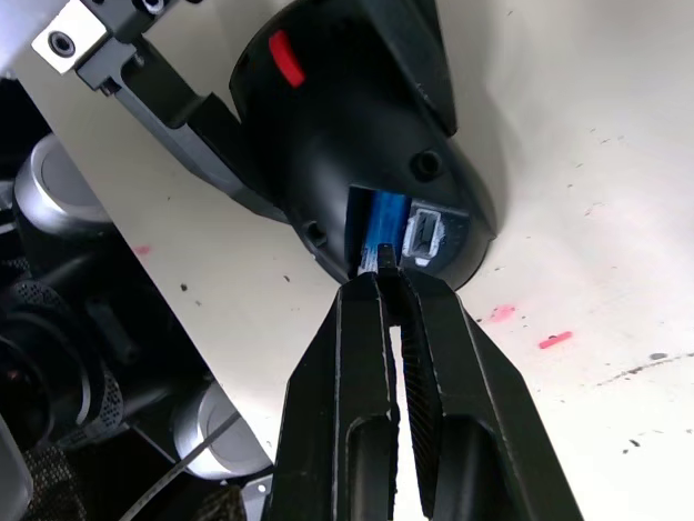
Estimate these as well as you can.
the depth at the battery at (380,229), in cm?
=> 13.4 cm
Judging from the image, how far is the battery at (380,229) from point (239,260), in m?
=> 0.071 m
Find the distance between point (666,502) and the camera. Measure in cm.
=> 15.3 cm
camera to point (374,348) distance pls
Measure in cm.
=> 6.9 cm
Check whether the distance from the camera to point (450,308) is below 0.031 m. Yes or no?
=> No
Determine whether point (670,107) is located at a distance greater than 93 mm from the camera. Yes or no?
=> Yes
